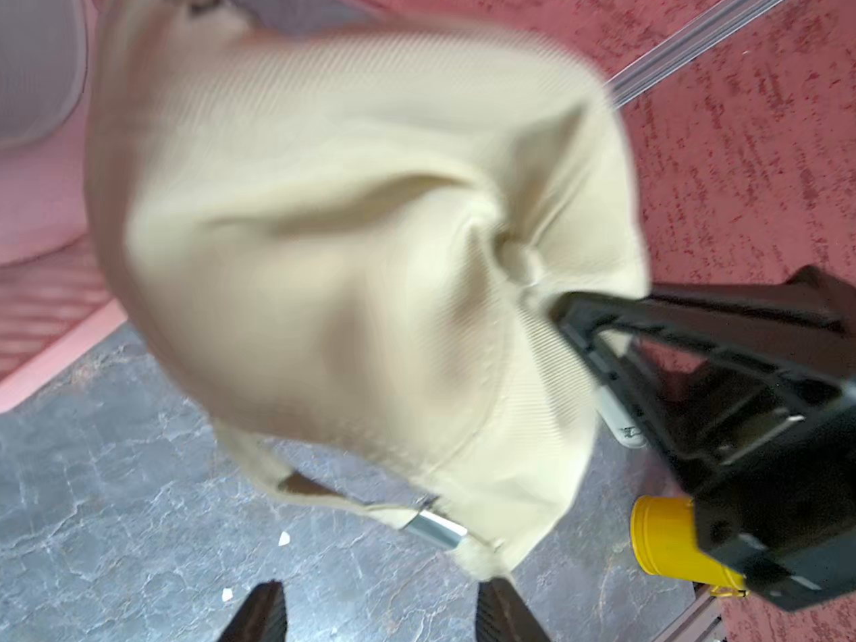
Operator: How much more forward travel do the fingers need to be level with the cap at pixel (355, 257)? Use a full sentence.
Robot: Only counting the approach direction, the cap at pixel (355, 257) is forward of the fingertip plane by 0.03 m.
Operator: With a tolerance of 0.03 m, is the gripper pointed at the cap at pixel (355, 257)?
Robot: No
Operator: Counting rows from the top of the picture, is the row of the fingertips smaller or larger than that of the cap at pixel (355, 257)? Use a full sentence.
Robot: The row number is larger for the fingertips.
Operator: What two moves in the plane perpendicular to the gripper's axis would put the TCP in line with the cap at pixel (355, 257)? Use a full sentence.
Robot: To line the gripper up with the cap at pixel (355, 257) in its own frame, it should move 0.01 m to the left and 0.06 m up.
